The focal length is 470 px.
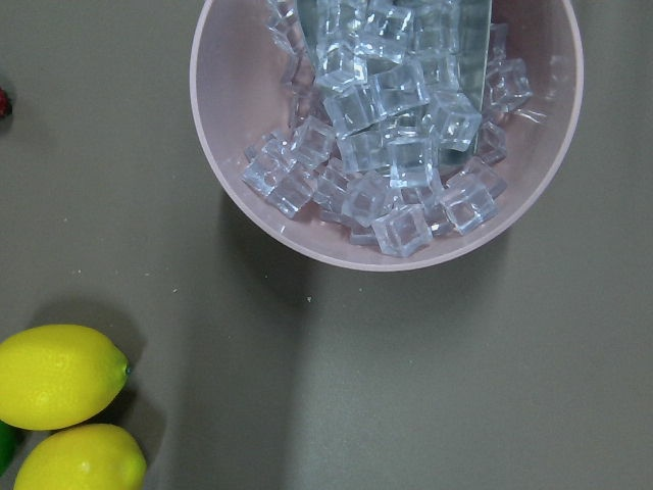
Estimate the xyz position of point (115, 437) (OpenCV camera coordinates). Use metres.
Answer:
(-0.142, 0.130, 0.316)

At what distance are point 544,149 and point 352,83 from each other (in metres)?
0.109

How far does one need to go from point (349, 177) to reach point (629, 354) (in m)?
0.237

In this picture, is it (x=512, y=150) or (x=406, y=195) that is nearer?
(x=406, y=195)

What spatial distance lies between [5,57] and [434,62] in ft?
1.045

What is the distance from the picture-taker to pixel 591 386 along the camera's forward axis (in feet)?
1.087

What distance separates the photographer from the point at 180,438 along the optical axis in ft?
1.138

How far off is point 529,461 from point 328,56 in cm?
30.4

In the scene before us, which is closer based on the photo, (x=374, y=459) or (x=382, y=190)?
(x=382, y=190)

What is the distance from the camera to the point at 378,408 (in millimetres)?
339

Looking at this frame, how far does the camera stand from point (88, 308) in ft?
1.148

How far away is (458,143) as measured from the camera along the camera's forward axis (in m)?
0.249

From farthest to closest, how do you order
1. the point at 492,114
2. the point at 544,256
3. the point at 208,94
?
the point at 544,256 → the point at 492,114 → the point at 208,94

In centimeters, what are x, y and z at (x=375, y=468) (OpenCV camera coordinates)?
(3.5, 16.2, 34.0)

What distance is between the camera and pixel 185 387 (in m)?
0.346

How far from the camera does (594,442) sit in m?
0.332

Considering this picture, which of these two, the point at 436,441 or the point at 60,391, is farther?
the point at 436,441

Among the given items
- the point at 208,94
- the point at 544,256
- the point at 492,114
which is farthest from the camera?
the point at 544,256

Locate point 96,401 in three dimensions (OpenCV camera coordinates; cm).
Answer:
(-14.9, 10.2, 30.4)

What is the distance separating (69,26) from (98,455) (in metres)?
0.305

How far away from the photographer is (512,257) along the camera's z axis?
1.092 feet

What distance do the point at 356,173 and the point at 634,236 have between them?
0.691ft

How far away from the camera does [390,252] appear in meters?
0.263
